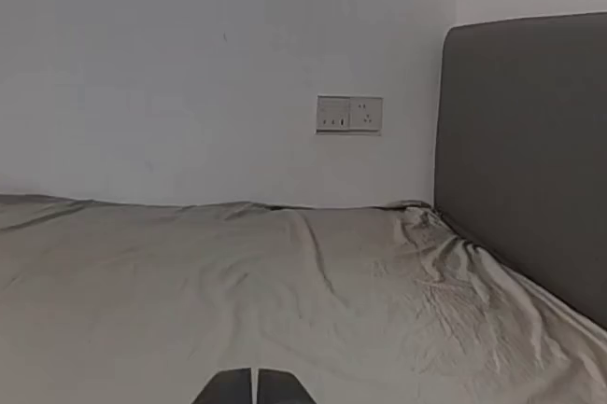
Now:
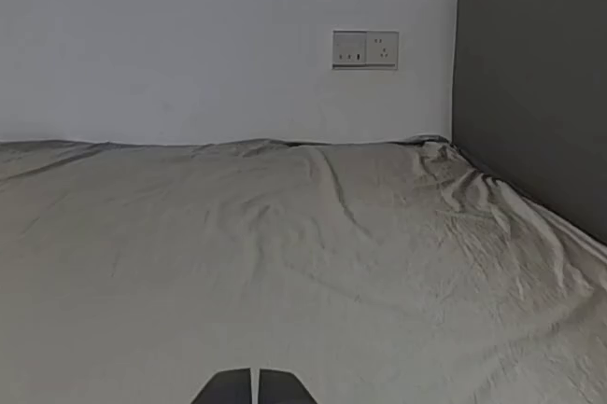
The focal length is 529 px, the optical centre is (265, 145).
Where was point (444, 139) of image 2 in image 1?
[427, 204]
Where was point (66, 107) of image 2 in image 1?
[51, 162]
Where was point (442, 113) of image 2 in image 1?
[424, 179]
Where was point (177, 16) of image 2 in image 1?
[164, 76]
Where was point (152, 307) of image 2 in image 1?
[128, 374]
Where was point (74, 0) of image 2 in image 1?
[62, 56]
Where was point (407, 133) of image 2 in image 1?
[390, 198]
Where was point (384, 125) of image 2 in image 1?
[366, 190]
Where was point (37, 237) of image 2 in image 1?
[17, 295]
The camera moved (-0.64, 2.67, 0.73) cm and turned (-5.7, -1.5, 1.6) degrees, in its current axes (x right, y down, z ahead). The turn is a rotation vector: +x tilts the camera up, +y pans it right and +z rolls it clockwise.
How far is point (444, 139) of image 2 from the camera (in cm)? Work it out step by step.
In image 1: (427, 204)
Lens distortion: too large to triangulate
Depth by eye: about 141.5 cm
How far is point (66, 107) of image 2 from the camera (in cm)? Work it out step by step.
In image 1: (51, 162)
Lens distortion: too large to triangulate
Depth by eye: about 133.3 cm
